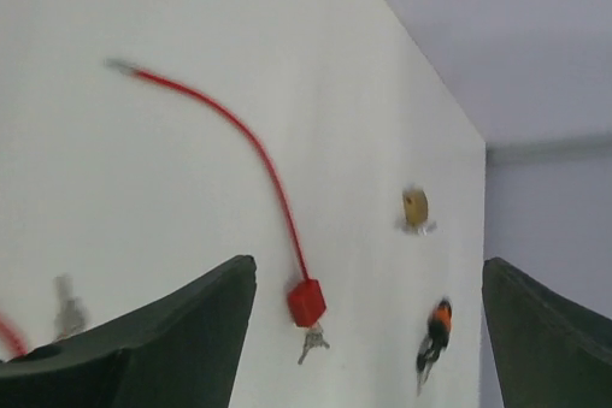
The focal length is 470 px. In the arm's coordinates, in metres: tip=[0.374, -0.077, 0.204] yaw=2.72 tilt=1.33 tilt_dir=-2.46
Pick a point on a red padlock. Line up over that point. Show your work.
Red padlock: at (306, 299)
Going straight down, the gripper lands at: (40, 271)
Offset right in the image ~ 0.205 m
Offset up in the image ~ -0.018 m
Image right, in the arm's axes = (cos(yaw), sin(yaw)) = (cos(2.72), sin(2.72)) = (-0.912, 0.409)
Image up, in the arm's axes = (-sin(yaw), cos(yaw)) = (-0.409, -0.912)
Move = offset right * image right + offset up * image up = 0.205 * (-0.912, 0.409) + (-0.018) * (-0.409, -0.912) = (-0.180, 0.100) m
Target = tip + move = (0.374, -0.077) + (-0.180, 0.100) = (0.194, 0.023) m
Distance to move = sqrt((-0.180)**2 + 0.100**2) = 0.206 m
Lined up before the move (within 0.02 m)? 0.206 >= 0.02, so no
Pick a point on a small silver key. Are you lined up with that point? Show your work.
Small silver key: at (315, 337)
Going straight down, the gripper lands at: (40, 271)
Offset right in the image ~ 0.240 m
Offset up in the image ~ -0.054 m
Image right, in the arm's axes = (cos(yaw), sin(yaw)) = (cos(2.72), sin(2.72)) = (-0.912, 0.409)
Image up, in the arm's axes = (-sin(yaw), cos(yaw)) = (-0.409, -0.912)
Move = offset right * image right + offset up * image up = 0.240 * (-0.912, 0.409) + (-0.054) * (-0.409, -0.912) = (-0.197, 0.147) m
Target = tip + move = (0.374, -0.077) + (-0.197, 0.147) = (0.177, 0.070) m
Distance to move = sqrt((-0.197)**2 + 0.147**2) = 0.246 m
Lined up (within 0.02 m)? 0.246 >= 0.02, so no
